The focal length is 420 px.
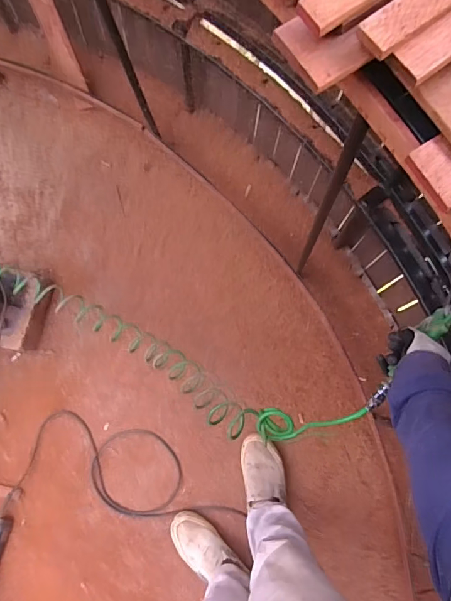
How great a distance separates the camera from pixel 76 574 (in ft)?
3.679

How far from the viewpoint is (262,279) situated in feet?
4.002

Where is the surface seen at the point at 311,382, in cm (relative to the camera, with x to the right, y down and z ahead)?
(25.3, 23.7, 116.3)

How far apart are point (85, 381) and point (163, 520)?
1.439 feet

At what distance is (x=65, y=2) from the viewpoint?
1.190 meters

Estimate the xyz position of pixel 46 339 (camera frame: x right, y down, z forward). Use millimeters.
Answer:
(-488, 114, 1221)

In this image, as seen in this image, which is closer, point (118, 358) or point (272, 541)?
point (272, 541)

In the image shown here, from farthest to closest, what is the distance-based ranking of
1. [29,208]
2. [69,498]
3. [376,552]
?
[29,208] → [69,498] → [376,552]

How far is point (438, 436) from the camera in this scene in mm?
419

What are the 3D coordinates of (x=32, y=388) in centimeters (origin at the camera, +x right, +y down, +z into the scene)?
(-52.3, 24.9, 120.6)

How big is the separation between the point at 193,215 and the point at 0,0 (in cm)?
79.6

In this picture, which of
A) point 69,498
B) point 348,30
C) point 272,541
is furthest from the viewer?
point 69,498

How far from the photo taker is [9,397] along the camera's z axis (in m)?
1.202

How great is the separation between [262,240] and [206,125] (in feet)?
1.289

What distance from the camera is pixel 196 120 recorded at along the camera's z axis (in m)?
1.319

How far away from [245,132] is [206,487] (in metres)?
1.029

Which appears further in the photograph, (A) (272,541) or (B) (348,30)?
(A) (272,541)

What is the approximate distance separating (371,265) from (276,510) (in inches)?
28.27

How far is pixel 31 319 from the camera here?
3.955 ft

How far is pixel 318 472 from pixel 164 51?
1.258 metres

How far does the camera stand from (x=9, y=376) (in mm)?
1207

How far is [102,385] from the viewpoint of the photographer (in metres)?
1.201

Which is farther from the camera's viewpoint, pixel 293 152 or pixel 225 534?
pixel 293 152
